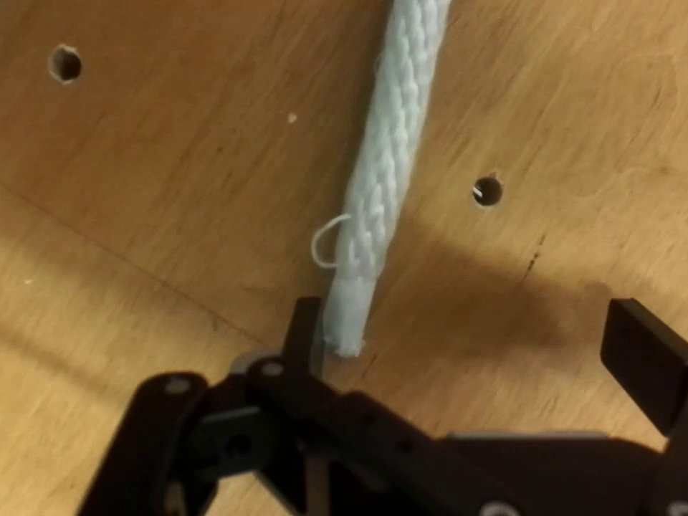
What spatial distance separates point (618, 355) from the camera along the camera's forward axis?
0.488 feet

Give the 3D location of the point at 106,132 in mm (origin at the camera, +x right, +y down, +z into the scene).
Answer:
(-71, -38, 162)

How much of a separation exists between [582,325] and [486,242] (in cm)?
4.3

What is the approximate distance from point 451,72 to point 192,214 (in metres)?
0.091

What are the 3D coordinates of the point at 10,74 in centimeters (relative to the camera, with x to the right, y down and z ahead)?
(-9.8, -5.4, 16.0)

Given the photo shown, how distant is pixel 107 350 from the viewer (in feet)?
0.560

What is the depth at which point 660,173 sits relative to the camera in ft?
0.541

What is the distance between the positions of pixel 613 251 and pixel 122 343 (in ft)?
0.529

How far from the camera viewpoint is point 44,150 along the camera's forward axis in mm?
163

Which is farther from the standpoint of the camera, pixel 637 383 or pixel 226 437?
pixel 637 383

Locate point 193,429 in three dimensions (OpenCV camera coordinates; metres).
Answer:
(-0.028, 0.032, 0.099)

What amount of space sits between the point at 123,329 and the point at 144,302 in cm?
1.1

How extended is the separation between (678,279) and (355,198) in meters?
0.111

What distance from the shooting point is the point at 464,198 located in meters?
0.166

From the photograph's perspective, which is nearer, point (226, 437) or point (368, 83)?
point (226, 437)

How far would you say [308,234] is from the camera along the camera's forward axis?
0.546 feet

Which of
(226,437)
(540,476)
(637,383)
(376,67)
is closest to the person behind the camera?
(540,476)

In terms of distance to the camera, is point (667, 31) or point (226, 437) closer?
point (226, 437)

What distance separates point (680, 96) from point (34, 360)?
0.724ft

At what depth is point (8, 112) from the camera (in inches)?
6.36

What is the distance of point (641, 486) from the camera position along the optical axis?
8.1 cm

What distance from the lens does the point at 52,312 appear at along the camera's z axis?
0.169m

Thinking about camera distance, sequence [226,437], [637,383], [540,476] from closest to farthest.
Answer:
[540,476] < [226,437] < [637,383]
